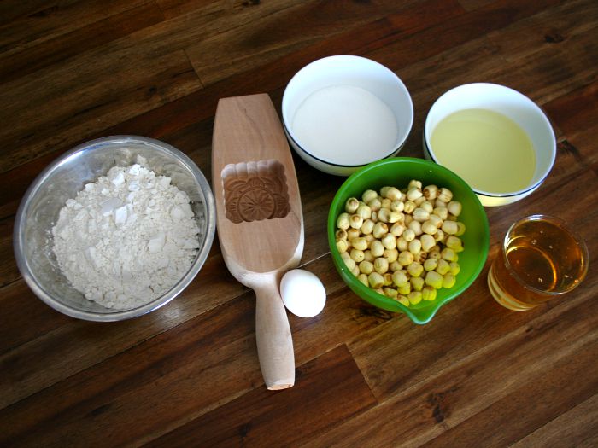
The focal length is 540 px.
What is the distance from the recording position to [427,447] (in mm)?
763

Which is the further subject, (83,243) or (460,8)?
(460,8)

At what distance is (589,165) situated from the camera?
0.94 m

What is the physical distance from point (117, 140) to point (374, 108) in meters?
0.42

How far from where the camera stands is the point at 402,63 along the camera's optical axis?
3.32ft

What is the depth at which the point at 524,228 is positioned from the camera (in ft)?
2.68

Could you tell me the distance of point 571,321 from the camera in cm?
84

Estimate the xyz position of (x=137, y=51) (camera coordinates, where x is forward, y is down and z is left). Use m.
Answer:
(1.01, -0.32, 0.30)

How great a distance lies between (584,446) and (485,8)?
812 mm

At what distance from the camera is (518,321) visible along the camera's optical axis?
0.83 m

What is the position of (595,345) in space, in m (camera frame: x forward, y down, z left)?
(0.82, 0.19, -0.45)

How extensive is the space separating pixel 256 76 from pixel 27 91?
41 cm

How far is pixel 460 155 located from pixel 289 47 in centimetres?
39

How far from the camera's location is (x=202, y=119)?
3.14 ft

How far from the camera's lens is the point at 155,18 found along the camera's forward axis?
3.42ft

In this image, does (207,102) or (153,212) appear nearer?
(153,212)

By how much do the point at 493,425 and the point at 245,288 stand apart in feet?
1.36

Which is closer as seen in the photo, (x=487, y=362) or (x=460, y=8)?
(x=487, y=362)

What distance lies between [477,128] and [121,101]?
0.63 m

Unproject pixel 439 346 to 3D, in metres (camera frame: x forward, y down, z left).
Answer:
(0.81, 0.18, -0.21)

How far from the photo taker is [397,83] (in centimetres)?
89
